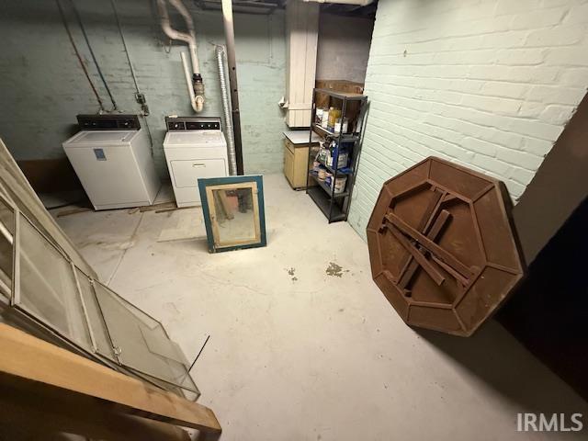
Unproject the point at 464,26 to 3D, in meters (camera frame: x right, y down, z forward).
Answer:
(0.99, -1.13, 1.33)

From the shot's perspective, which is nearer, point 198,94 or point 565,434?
point 565,434

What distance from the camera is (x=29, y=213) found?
1.02m

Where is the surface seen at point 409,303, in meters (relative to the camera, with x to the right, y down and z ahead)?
(0.85, 0.62, 1.70)

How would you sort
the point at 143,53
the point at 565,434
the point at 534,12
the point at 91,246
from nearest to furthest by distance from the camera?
the point at 534,12, the point at 565,434, the point at 91,246, the point at 143,53

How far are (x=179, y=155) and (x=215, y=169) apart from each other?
41cm

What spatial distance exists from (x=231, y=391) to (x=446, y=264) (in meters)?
1.54

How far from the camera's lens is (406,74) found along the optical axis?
1.78 metres

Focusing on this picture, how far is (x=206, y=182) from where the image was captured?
206cm

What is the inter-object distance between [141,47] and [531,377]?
187 inches

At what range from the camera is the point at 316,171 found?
3.14 m

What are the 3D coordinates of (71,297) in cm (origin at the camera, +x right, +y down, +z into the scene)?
(-91, 31, 93)

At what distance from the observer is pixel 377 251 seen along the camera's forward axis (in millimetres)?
2041

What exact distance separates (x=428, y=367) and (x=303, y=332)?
850mm

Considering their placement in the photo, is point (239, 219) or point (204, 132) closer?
point (239, 219)

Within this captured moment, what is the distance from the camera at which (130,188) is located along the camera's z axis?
9.30 ft

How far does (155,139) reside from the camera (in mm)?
3273

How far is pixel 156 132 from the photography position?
324 centimetres

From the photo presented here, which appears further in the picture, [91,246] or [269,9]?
[269,9]

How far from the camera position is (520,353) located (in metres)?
1.60

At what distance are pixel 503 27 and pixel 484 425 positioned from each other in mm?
2112

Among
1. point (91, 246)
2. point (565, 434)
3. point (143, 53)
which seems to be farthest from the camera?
point (143, 53)

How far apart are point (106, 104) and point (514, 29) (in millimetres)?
3993
